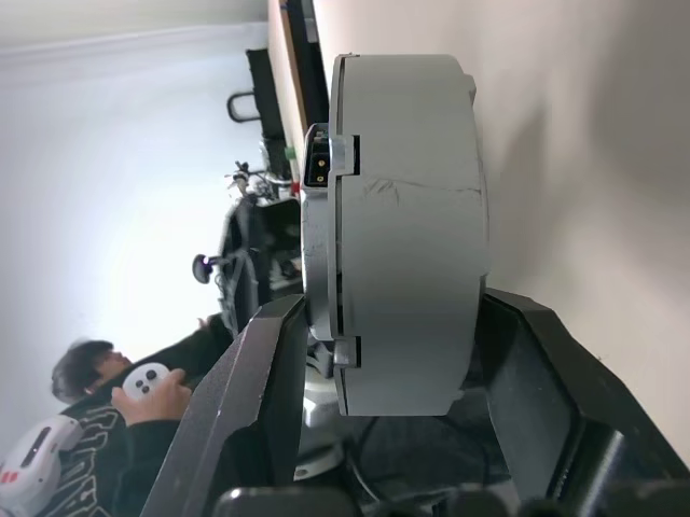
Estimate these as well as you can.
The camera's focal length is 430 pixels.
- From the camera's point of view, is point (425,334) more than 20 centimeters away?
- no
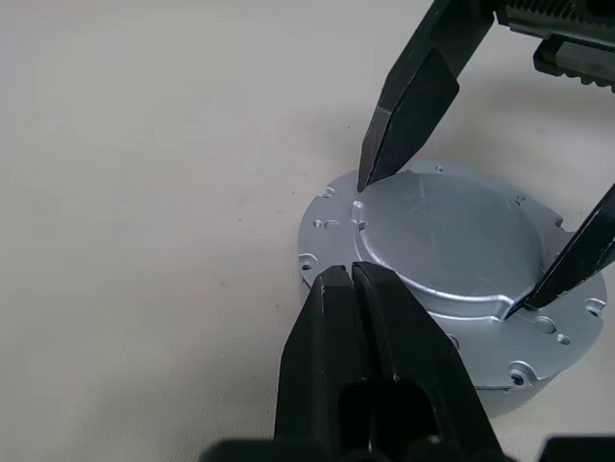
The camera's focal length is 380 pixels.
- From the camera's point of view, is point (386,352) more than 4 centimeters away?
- yes
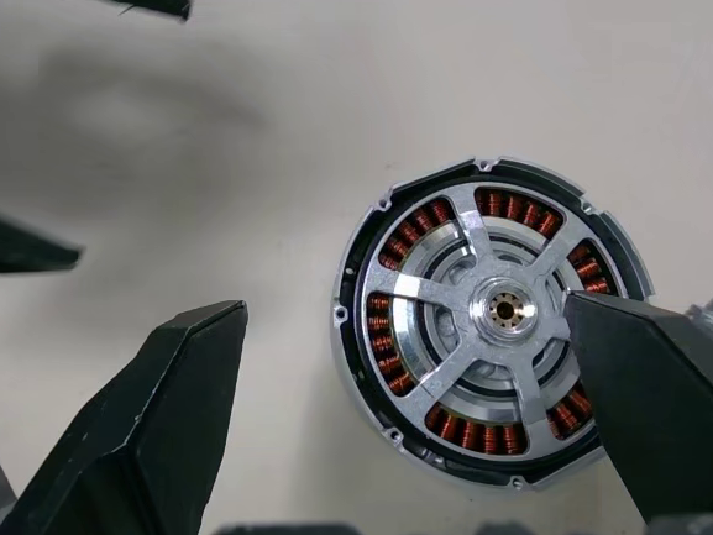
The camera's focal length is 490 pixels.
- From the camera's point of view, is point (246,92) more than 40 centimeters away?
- no
